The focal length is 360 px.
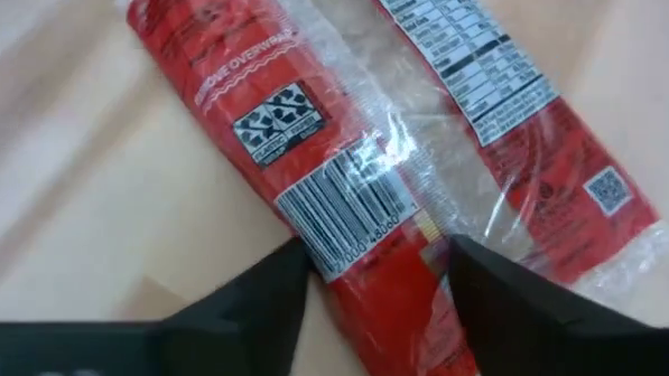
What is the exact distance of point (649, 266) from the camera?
0.354 feet

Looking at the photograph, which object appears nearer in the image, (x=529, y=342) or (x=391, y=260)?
(x=529, y=342)

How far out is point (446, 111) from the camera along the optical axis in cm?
9.9

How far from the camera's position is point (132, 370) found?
0.115ft

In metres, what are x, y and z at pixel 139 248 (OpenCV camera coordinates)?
(-0.052, 0.016, 0.099)

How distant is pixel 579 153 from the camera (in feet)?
0.337

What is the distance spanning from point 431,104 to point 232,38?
0.057m

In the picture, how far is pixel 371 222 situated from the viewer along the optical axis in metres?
0.091

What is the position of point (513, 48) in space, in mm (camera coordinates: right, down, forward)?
(54, -42, 107)

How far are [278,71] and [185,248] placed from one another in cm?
5.5

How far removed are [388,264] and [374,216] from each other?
0.041 feet

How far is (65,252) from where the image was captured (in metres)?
0.097

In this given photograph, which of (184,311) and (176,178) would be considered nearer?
(184,311)

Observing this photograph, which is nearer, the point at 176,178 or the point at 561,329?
the point at 561,329

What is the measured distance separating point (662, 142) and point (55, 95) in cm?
19.5

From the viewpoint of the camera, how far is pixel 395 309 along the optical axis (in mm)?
90

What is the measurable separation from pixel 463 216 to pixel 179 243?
0.077 m

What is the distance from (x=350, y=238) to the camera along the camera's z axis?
0.297ft

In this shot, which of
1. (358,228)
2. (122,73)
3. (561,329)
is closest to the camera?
(561,329)

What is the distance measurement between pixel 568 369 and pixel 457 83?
0.073 meters

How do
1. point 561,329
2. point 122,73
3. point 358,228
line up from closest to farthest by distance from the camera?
point 561,329, point 358,228, point 122,73

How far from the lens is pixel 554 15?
128 millimetres

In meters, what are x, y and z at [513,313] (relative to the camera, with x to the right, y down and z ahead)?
(0.035, 0.025, 0.070)
